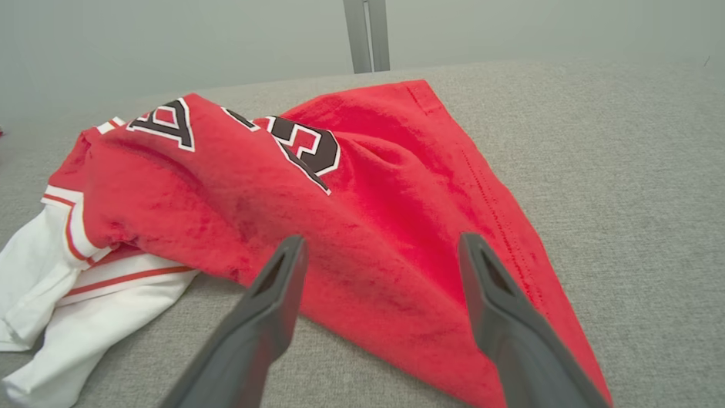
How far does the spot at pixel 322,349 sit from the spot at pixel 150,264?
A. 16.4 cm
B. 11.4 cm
B.

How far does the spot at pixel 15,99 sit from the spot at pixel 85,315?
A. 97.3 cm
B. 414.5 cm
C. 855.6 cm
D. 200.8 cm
A.

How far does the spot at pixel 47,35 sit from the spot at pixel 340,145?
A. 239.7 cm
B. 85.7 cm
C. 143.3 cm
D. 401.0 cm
B.

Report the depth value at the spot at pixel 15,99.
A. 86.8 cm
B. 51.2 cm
A.

